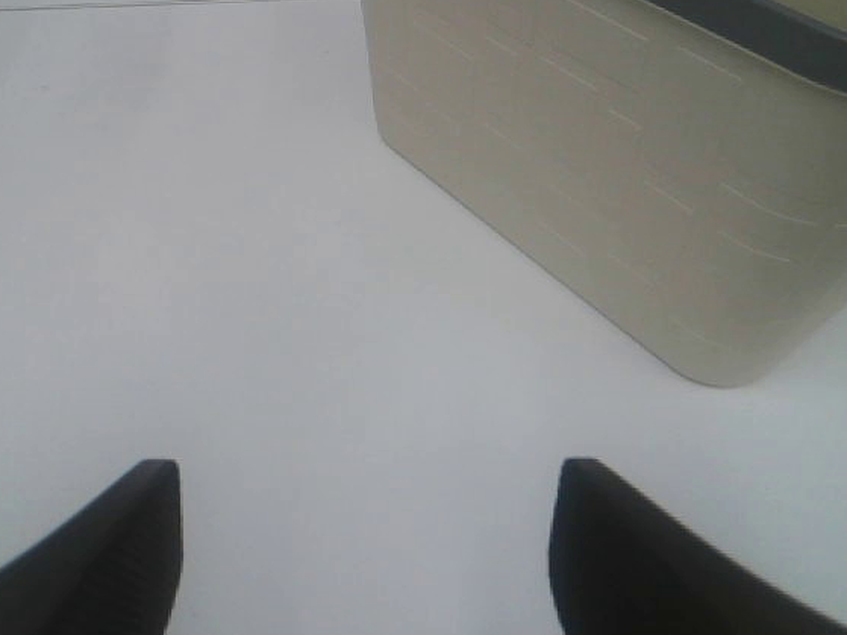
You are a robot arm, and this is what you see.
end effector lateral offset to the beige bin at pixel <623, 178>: Right 13 cm
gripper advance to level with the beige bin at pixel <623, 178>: 25 cm
